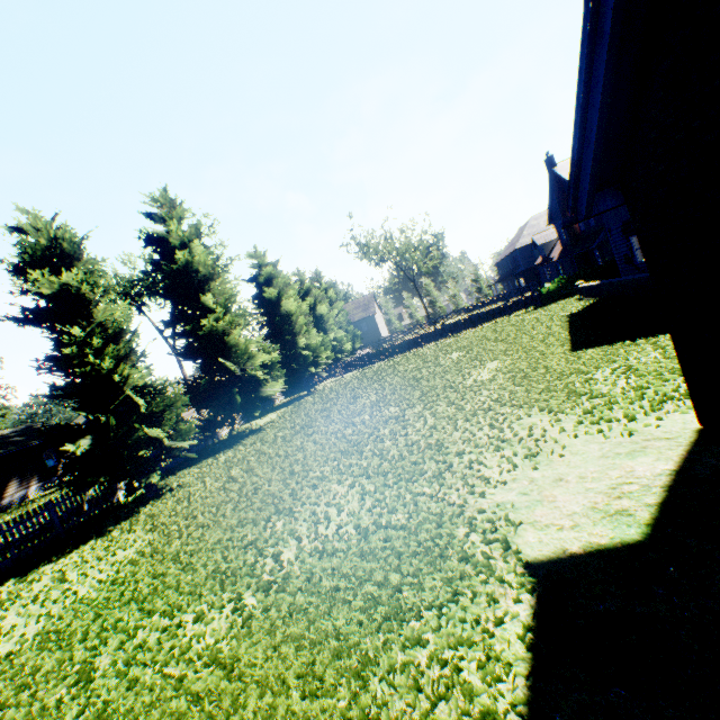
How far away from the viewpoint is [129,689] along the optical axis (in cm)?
393

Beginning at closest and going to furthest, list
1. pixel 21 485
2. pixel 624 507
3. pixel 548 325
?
1. pixel 624 507
2. pixel 548 325
3. pixel 21 485

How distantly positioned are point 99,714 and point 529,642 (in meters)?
4.35

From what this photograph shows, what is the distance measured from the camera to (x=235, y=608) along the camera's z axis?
461cm

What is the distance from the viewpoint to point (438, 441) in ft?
25.5

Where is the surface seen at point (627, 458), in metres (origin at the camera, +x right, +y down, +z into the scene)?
(3.50, 1.29, 4.72)

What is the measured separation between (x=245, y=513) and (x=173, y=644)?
3.40 meters

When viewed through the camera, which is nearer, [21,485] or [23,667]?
[23,667]

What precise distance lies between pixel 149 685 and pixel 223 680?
1000 mm

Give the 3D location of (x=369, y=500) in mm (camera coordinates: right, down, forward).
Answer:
(168, 2459, 6320)

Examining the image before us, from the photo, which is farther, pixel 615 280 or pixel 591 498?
pixel 615 280

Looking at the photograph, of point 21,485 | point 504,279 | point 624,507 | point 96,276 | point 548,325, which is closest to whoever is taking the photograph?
point 624,507

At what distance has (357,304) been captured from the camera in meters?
73.4

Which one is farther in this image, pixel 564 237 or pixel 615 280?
pixel 564 237

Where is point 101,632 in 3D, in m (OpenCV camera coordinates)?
(-3.71, 3.92, 5.17)

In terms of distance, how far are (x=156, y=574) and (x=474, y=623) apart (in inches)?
233

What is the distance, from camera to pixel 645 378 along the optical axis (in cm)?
680

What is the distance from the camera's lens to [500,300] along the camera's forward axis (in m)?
55.0

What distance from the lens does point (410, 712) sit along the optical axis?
2602 millimetres

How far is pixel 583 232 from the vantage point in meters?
33.0

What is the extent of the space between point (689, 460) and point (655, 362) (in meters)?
4.11

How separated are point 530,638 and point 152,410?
13.2 m

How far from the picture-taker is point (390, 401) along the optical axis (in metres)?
13.8
